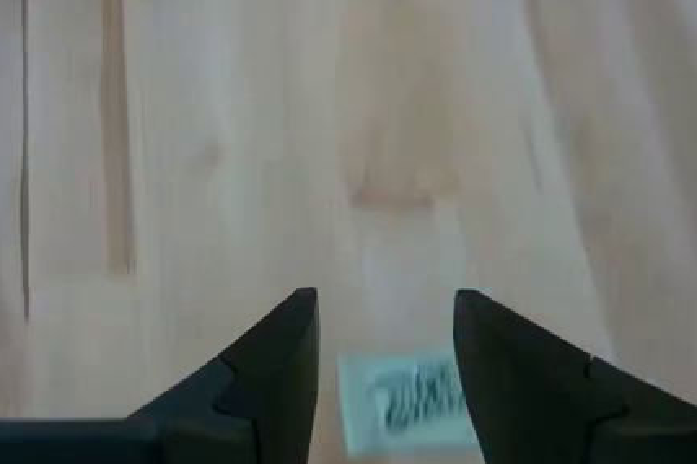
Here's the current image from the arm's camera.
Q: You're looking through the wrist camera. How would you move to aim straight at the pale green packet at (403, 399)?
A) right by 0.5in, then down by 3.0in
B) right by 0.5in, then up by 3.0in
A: A) right by 0.5in, then down by 3.0in
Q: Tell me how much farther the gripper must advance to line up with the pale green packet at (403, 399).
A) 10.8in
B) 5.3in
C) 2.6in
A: C) 2.6in
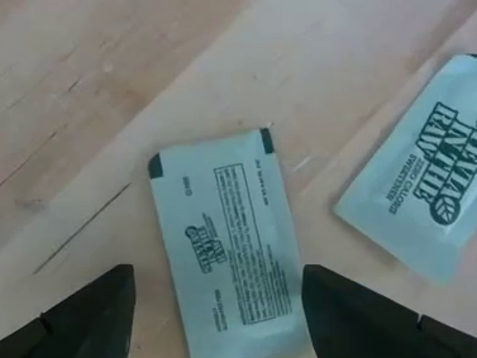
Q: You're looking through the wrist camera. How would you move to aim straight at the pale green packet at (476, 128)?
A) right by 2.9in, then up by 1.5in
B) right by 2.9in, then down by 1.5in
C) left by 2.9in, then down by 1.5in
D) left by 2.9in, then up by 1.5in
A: A) right by 2.9in, then up by 1.5in
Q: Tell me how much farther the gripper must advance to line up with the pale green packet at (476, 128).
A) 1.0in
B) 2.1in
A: A) 1.0in
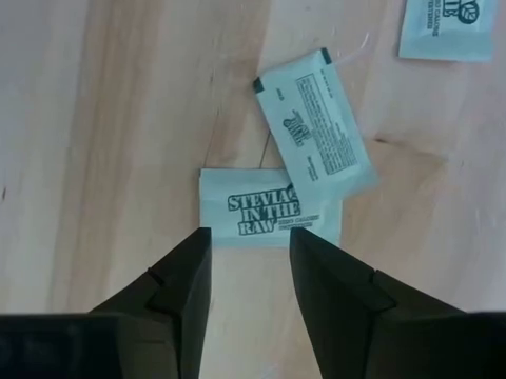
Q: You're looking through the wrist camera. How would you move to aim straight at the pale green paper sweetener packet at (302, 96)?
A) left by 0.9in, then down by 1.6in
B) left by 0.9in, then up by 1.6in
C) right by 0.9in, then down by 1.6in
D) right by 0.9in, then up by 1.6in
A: D) right by 0.9in, then up by 1.6in
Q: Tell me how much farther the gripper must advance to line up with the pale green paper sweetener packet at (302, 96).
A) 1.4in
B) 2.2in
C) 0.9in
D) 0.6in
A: B) 2.2in
